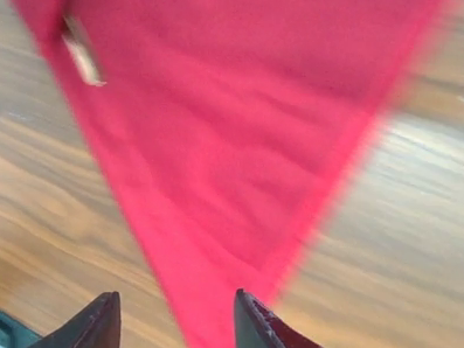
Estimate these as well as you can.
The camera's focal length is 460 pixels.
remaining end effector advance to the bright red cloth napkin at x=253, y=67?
5.1 in
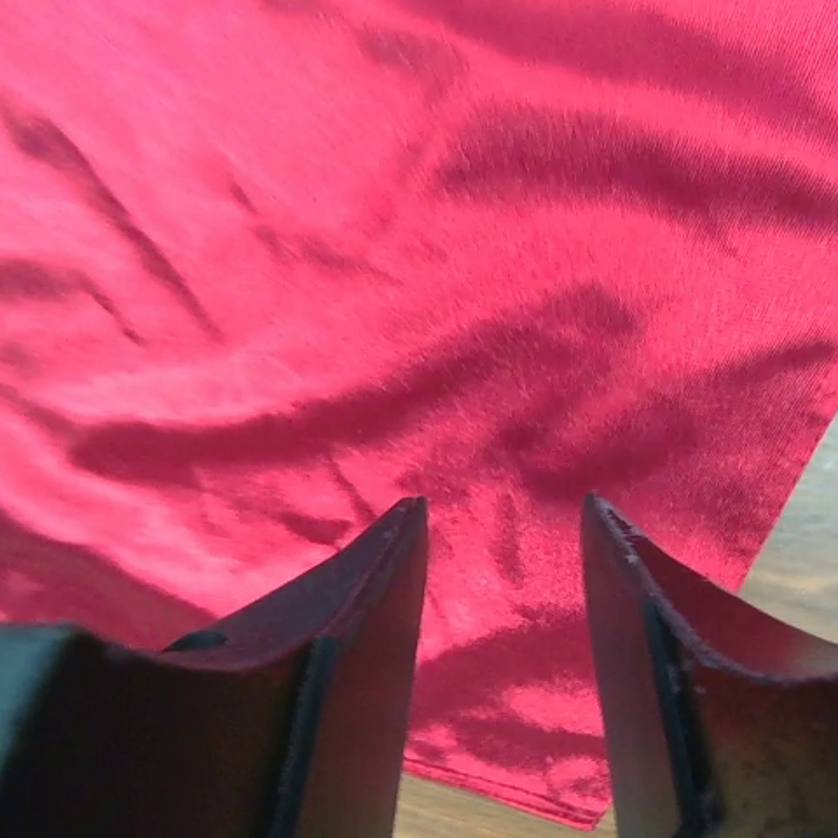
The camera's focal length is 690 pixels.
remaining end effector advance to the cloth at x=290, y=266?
1.9 in
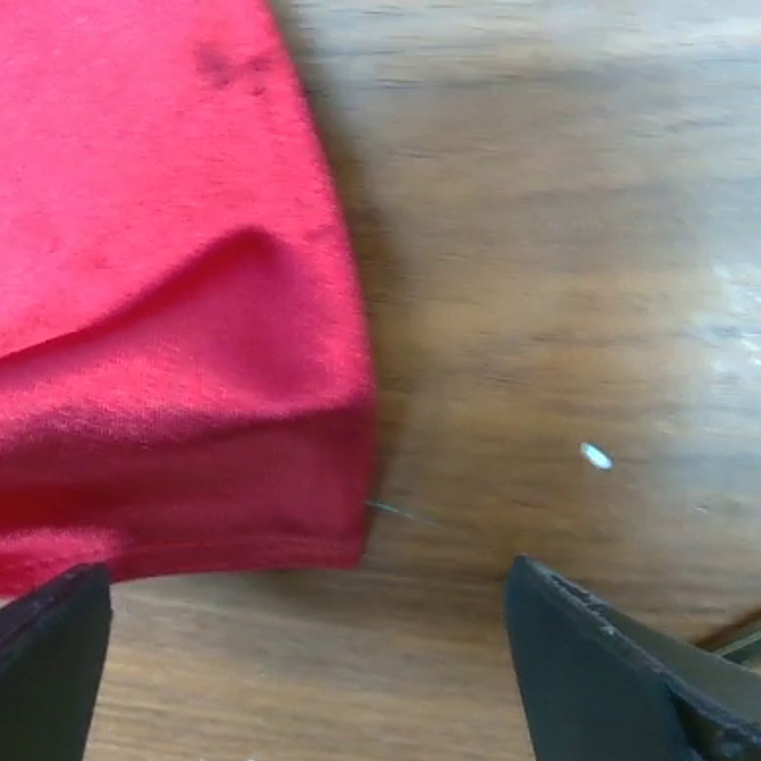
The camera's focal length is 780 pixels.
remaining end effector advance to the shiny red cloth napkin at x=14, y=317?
1.5 in
